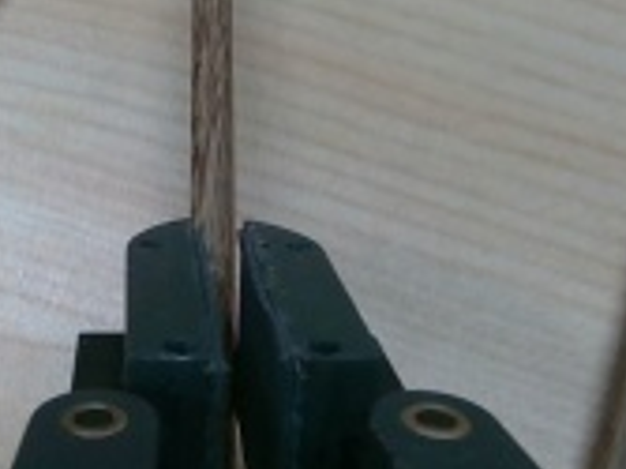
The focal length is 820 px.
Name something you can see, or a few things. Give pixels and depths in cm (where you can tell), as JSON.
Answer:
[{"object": "table", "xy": [481, 13], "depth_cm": 16.2}, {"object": "single dark wooden chopstick", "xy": [211, 69]}]

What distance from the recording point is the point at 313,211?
140 mm

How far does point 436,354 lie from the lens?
13.3 centimetres

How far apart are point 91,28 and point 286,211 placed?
0.172 feet

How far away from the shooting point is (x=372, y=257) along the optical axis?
138 millimetres

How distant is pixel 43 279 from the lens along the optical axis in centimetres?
12.9

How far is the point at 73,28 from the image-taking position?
15.0cm

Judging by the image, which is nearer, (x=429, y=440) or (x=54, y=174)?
(x=429, y=440)

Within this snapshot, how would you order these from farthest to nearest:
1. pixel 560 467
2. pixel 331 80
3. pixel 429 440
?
1. pixel 331 80
2. pixel 560 467
3. pixel 429 440

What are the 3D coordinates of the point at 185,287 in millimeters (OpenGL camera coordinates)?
(-14, -6, -88)

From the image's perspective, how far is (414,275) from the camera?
0.452 feet

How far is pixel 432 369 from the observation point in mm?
132

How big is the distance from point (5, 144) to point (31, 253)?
0.02 m

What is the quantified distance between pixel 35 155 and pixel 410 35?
7.3 cm

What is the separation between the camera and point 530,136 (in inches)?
5.96

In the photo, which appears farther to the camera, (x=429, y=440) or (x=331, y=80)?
(x=331, y=80)

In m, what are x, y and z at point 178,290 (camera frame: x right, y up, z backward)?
(-0.015, -0.006, -0.087)

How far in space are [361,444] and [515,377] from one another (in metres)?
0.07
